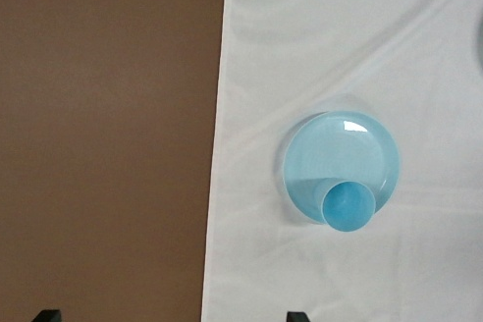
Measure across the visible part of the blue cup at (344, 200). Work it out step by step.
Real size ≈ 7.8 cm
Edges: (344, 181), (344, 230)
Size in pixels = 230 - 181 = 49 px
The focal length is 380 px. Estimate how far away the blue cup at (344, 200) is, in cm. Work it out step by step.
Distance = focal length · real size / size in pixels = 380 · 7.8 / 49 = 60.5 cm
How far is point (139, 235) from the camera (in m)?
0.651
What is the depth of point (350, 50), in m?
0.592
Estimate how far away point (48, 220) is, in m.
0.652
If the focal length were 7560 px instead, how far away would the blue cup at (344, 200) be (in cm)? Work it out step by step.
Distance = focal length · real size / size in pixels = 7560 · 7.8 / 49 = 1203.4 cm
